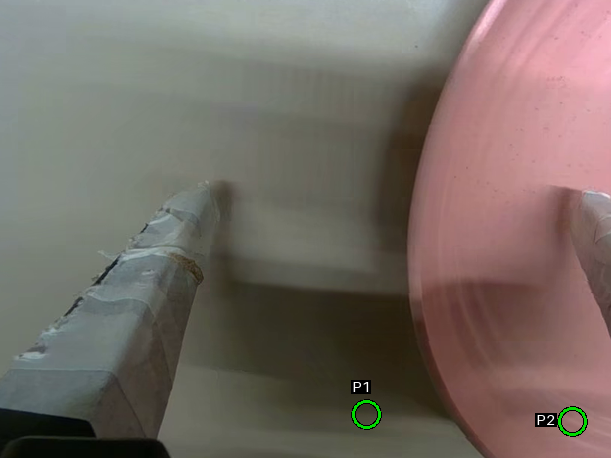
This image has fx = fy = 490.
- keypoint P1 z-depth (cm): 15.8
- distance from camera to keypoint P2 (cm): 14.9
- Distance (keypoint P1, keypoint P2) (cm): 6.8
